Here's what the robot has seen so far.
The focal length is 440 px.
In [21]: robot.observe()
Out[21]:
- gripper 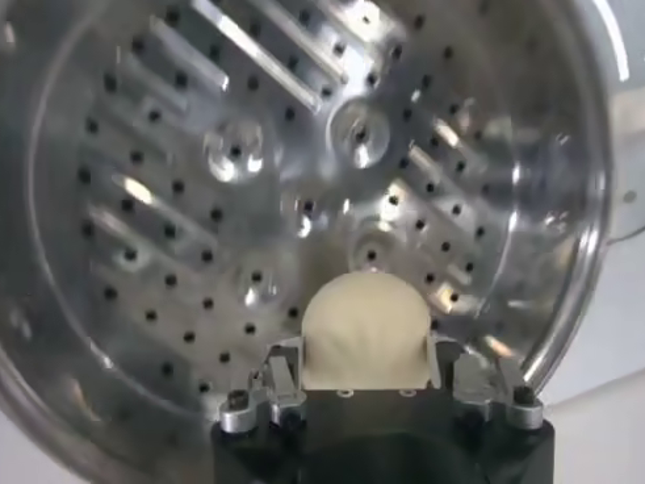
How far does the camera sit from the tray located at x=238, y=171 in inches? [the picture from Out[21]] 9.5
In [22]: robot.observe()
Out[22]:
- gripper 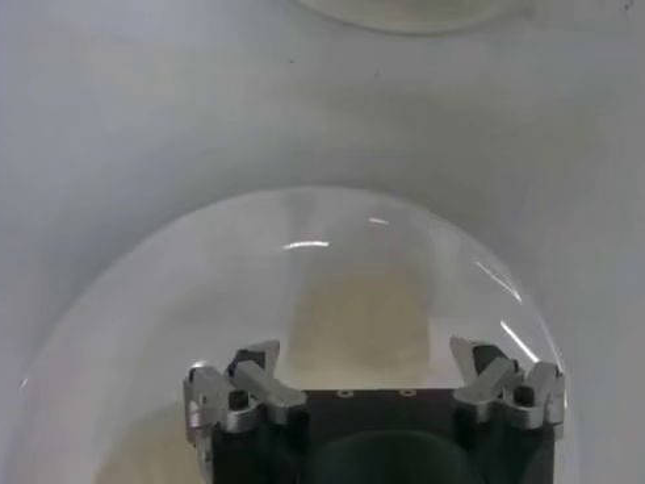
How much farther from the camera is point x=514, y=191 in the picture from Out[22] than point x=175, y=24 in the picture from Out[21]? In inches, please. 2.2
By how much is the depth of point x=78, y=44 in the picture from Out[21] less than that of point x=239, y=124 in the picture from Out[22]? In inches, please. 1.9
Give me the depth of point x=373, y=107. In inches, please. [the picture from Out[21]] 10.0
